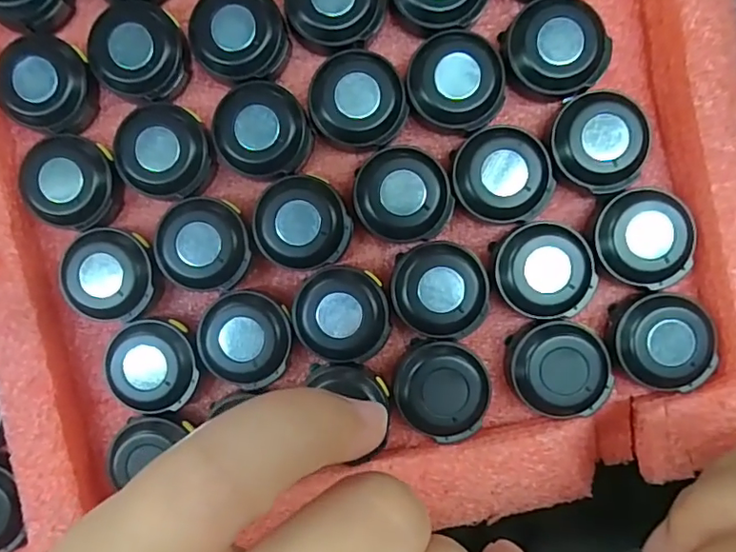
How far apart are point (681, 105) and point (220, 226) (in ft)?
0.474

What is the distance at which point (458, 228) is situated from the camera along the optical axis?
0.582 ft

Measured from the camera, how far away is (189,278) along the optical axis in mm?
166

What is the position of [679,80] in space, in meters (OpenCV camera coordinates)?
(0.092, -0.058, 0.165)

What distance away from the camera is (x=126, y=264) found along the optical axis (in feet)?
0.547

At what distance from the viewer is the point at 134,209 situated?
6.96 inches

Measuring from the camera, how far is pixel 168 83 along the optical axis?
0.547ft

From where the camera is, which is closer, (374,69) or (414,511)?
(414,511)

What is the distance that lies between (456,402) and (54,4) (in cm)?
17.8

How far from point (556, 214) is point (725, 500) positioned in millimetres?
89

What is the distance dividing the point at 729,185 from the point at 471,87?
7.9cm

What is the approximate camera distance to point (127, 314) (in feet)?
0.549

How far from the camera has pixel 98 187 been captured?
6.49 inches

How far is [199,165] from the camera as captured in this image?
0.546ft

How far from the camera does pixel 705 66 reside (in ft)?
0.527

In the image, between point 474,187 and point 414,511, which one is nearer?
point 414,511

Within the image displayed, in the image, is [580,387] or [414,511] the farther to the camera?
[580,387]

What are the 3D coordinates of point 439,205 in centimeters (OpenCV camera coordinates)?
(2.2, -2.2, 16.8)

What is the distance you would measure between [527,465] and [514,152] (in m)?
0.094

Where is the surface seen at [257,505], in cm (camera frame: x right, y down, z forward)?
(-1.6, 3.4, 7.9)

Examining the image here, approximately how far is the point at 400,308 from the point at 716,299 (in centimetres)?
9.6
